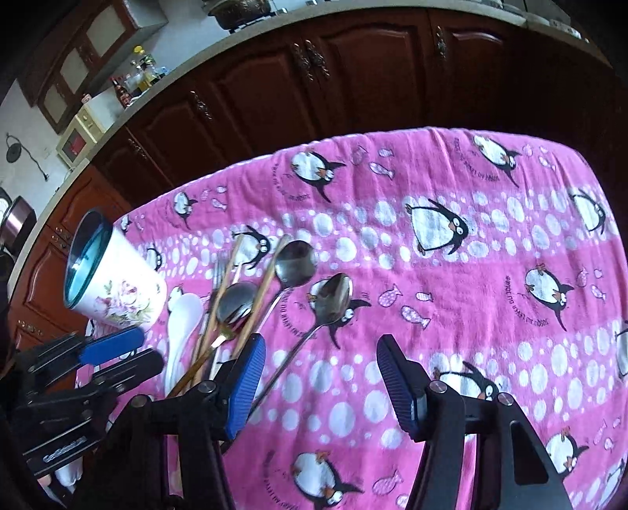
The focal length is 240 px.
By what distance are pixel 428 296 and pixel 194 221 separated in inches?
11.25

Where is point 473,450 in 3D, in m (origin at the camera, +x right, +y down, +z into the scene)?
(0.104, 0.113, 0.104)

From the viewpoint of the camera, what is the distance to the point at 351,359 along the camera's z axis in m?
0.168

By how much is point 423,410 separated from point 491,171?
223mm

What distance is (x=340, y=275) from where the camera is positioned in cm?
19.6

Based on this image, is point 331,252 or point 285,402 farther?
point 331,252

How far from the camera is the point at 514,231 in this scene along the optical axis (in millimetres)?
161

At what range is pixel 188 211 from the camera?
0.286m

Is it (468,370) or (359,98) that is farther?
(359,98)

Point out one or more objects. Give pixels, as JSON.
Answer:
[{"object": "microwave", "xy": [78, 133]}]

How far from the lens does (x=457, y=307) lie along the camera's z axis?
160 mm

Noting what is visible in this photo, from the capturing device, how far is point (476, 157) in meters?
0.174

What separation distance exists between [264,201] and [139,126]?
0.976m

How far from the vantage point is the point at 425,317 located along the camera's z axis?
0.543 ft

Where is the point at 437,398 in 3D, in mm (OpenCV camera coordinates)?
(41, 40, 67)

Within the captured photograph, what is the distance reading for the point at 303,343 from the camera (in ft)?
0.613

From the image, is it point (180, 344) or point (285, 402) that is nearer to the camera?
point (285, 402)

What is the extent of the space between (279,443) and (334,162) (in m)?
0.253
